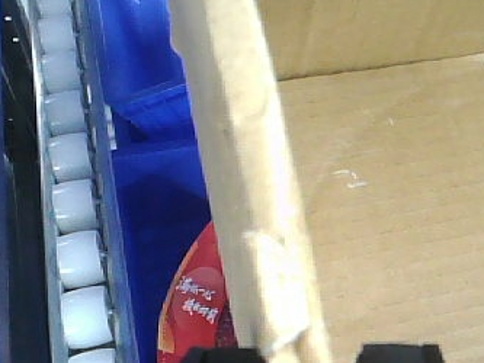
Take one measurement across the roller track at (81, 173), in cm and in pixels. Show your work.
Real size ≈ 4.3 cm
Opposite edges: (41, 176), (110, 171)
Apparent size = √((110 − 41)² + (176 − 171)²) = 69 px
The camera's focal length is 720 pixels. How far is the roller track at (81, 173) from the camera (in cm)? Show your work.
Depth = focal length × real size ÷ apparent size = 720 × 4.3 ÷ 69 = 44.9 cm
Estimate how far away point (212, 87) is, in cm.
12.3
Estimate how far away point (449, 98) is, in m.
0.35
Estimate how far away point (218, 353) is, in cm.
10.7
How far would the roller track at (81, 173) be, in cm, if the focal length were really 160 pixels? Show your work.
Depth = focal length × real size ÷ apparent size = 160 × 4.3 ÷ 69 = 10.0 cm
